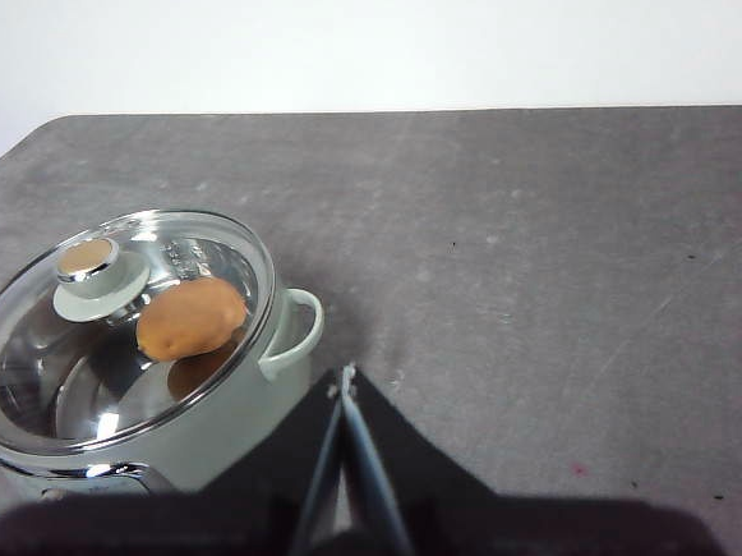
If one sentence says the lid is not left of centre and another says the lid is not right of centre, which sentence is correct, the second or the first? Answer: the second
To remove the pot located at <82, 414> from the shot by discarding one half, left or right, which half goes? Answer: left
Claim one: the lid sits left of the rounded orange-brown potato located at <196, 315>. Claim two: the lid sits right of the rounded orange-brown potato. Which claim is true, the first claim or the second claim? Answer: the first claim
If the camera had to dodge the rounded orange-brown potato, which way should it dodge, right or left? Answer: right
